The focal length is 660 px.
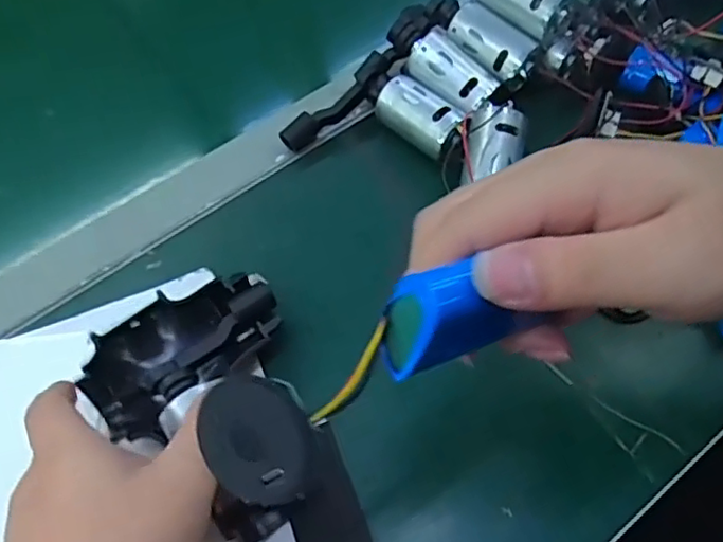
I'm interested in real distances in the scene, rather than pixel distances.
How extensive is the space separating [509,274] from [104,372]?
25.4 cm

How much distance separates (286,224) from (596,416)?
0.219m

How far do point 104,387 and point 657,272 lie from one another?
0.943 ft

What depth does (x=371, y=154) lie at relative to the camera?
44.2 cm

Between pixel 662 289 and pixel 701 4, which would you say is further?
pixel 701 4

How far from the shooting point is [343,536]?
325mm

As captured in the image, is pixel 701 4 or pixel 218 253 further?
pixel 701 4

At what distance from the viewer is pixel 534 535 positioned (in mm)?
328

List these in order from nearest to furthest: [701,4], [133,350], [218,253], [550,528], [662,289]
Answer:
[662,289], [550,528], [133,350], [218,253], [701,4]

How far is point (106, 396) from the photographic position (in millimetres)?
357

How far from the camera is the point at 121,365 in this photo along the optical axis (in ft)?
1.181

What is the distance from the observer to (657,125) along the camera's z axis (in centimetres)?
42.0

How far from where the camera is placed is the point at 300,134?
44.0 centimetres

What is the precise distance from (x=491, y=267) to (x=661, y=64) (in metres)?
0.321

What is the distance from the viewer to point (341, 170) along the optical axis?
440 millimetres

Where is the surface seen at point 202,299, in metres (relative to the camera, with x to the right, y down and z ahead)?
(-0.090, 0.016, 0.378)

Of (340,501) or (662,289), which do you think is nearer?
(662,289)

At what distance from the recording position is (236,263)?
1.342 ft

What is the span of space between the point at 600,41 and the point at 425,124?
0.138 m

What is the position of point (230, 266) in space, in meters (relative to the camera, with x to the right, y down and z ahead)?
(-0.081, -0.003, 0.409)

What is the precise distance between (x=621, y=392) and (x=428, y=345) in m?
0.213

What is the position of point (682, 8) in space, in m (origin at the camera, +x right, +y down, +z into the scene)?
(0.258, -0.211, 0.513)

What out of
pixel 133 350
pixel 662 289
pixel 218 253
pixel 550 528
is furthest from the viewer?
pixel 218 253
